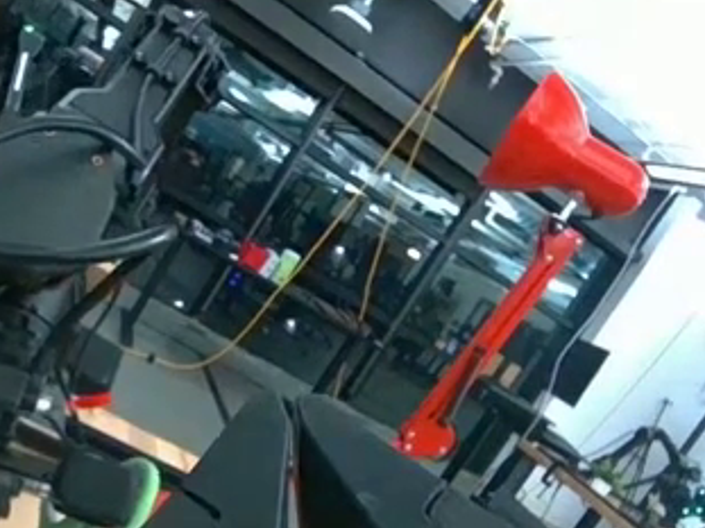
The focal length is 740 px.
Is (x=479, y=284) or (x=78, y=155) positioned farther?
(x=479, y=284)

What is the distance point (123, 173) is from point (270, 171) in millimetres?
4056

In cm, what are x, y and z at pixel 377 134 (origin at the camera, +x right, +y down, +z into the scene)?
(13.0, -76.4, 451.3)

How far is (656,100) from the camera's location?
14.653ft

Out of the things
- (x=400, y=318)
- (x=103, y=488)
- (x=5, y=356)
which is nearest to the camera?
(x=5, y=356)

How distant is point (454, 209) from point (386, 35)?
1.119 m

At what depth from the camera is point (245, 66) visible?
13.910ft

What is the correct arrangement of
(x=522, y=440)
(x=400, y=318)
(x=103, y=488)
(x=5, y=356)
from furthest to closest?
(x=400, y=318), (x=522, y=440), (x=103, y=488), (x=5, y=356)

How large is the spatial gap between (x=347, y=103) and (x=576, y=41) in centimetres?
131.3

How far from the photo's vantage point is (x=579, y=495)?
11.509 feet

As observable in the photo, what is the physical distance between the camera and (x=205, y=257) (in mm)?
4283

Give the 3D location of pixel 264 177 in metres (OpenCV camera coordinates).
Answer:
(-0.525, -0.501, 4.326)

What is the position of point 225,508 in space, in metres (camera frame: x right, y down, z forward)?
(-0.012, 0.023, 0.068)

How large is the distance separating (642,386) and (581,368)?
75.8cm

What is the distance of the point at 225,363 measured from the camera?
173.31 inches

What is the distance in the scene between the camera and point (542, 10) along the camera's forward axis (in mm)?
4371

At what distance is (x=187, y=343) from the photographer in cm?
429.4

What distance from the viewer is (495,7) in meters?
4.490

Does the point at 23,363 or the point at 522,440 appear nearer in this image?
the point at 23,363

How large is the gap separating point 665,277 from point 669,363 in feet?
1.787

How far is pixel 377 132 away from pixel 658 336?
6.725ft

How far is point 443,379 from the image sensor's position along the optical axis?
0.740 m
